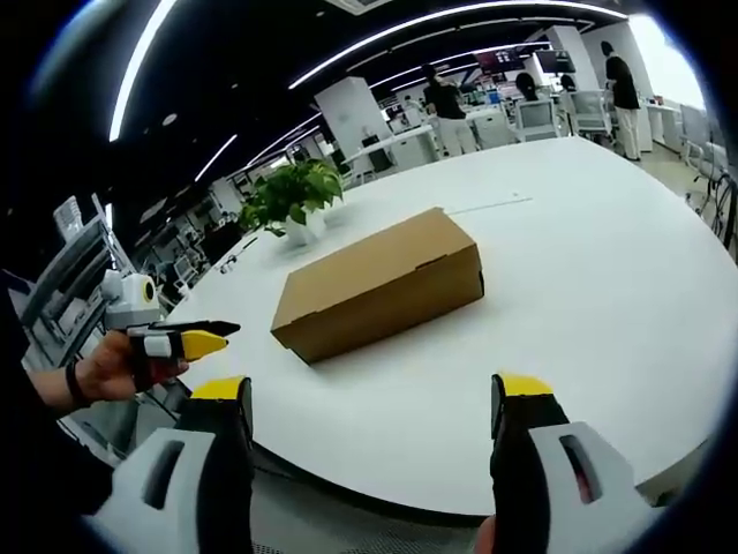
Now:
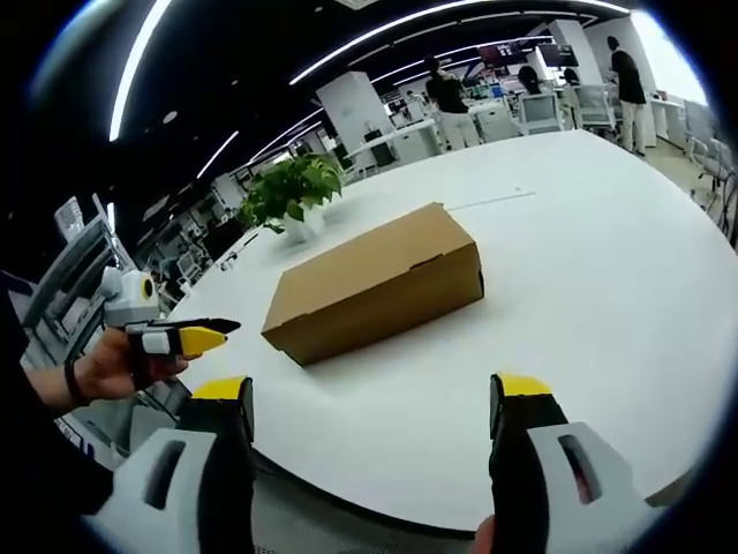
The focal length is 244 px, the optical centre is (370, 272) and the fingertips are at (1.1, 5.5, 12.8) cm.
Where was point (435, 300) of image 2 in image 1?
[437, 299]
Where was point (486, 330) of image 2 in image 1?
[481, 330]
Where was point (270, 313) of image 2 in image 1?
[278, 312]
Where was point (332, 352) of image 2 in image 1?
[336, 351]
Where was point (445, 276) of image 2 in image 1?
[447, 276]
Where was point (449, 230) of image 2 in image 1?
[450, 233]
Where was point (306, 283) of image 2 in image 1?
[313, 283]
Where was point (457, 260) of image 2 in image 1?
[458, 261]
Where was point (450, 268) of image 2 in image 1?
[451, 268]
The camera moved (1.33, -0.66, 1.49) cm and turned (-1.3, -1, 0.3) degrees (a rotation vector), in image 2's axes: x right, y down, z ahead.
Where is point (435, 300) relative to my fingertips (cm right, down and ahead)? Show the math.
Match in image 1: (437, 299)
Lens distortion: small
With the camera's turn undone = (437, 299) rotated by (1.3, 1, -0.3) degrees = (442, 293)
Shift in x = 442 - 435 = 7 px, too small to triangulate
Depth by eye ~ 29.1 cm
Right of the camera ~ 8.0 cm
Down from the camera ~ 3.4 cm
Offset = (right, down, depth) - fingertips = (8.0, 3.4, 29.1) - (1.1, 5.5, 12.8) = (6.9, -2.1, 16.3) cm
Is that point where the fingertips would close? no
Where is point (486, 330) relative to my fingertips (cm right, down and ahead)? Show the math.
Match in image 1: (481, 330)
Lens distortion: small
With the camera's turn undone = (481, 330) rotated by (1.3, 1, -0.3) degrees = (486, 324)
Shift in y = 324 - 330 = -6 px, too small to triangulate
Depth by eye ~ 25.8 cm
Right of the camera ~ 13.6 cm
Down from the camera ~ 6.8 cm
Offset = (right, down, depth) - fingertips = (13.6, 6.8, 25.8) - (1.1, 5.5, 12.8) = (12.5, 1.3, 13.0) cm
Is that point where the fingertips would close? no
